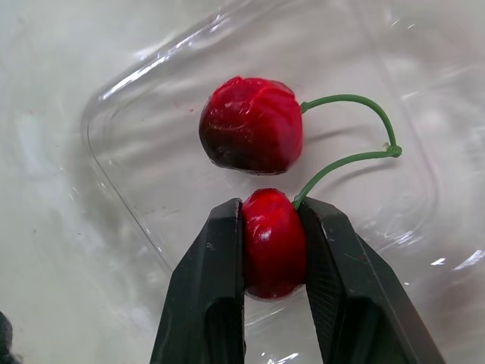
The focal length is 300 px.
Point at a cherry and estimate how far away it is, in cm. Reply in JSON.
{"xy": [250, 127], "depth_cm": 8.2}
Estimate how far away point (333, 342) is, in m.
0.06
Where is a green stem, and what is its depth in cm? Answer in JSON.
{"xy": [395, 151], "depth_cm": 11.0}
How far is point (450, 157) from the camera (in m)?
0.11
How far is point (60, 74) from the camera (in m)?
0.12
